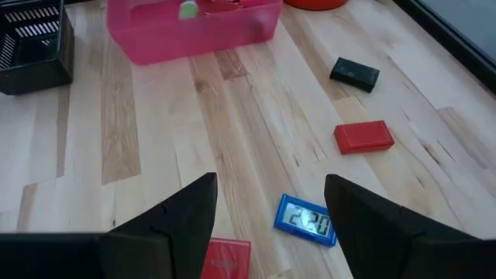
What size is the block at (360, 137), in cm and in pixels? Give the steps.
Real size ≈ 6.4 cm
Edges: (336, 140), (390, 134)
Apparent size = √((390 − 336)² + (140 − 134)²) = 54 px
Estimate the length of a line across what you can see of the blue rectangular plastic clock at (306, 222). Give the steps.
Real size ≈ 3.4 cm
Edges: (302, 237), (313, 205)
Apparent size = √((313 − 302)² + (237 − 205)²) = 34 px
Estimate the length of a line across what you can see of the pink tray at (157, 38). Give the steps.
Real size ≈ 23.9 cm
Edges: (110, 32), (273, 32)
Apparent size = 273 − 110 = 163 px
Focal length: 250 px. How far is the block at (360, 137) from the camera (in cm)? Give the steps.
Depth = focal length × real size / apparent size = 250 × 6.4 / 54 = 29.6 cm
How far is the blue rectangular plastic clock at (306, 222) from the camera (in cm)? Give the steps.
Depth = focal length × real size / apparent size = 250 × 3.4 / 34 = 25.0 cm
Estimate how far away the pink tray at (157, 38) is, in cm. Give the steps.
Depth = focal length × real size / apparent size = 250 × 23.9 / 163 = 36.7 cm
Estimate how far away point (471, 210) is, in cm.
26.7
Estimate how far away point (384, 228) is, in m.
0.066
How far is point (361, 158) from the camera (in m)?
0.302
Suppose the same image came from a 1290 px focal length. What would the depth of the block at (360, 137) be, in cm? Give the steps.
Depth = focal length × real size / apparent size = 1290 × 6.4 / 54 = 152.9 cm
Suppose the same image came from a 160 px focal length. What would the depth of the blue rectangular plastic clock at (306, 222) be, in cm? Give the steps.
Depth = focal length × real size / apparent size = 160 × 3.4 / 34 = 16.0 cm
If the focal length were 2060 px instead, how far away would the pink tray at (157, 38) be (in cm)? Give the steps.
Depth = focal length × real size / apparent size = 2060 × 23.9 / 163 = 302.0 cm
